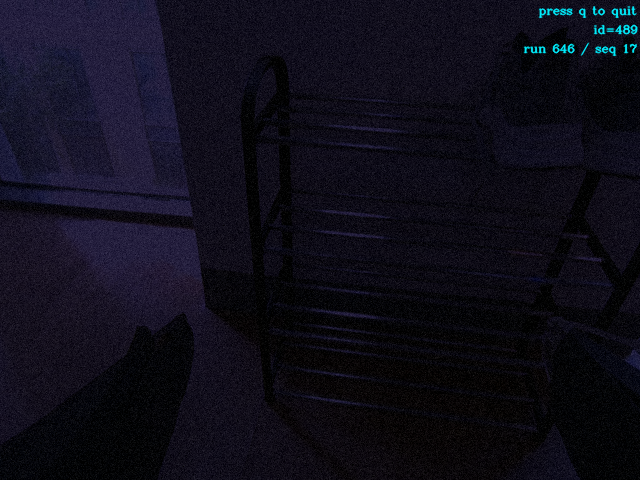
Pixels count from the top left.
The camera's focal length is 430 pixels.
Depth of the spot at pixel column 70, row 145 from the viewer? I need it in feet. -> 4.6 feet
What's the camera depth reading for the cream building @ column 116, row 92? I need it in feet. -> 4.2 feet
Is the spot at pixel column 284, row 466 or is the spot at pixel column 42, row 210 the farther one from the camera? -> The spot at pixel column 42, row 210
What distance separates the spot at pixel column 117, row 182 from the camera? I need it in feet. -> 4.8 feet
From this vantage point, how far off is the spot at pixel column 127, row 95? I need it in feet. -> 4.2 feet
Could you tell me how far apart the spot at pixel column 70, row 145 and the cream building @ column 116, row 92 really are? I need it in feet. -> 0.9 feet
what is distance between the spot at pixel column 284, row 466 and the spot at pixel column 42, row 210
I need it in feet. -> 4.0 feet
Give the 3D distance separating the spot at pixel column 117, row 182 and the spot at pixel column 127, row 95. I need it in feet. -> 1.0 feet
